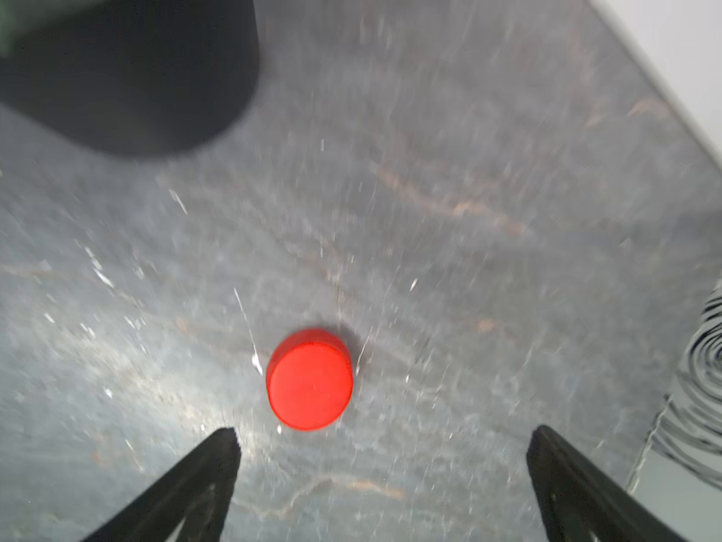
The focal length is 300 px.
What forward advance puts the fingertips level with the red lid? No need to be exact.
About 11 centimetres.

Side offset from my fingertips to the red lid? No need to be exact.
My estimate is 6 centimetres left.

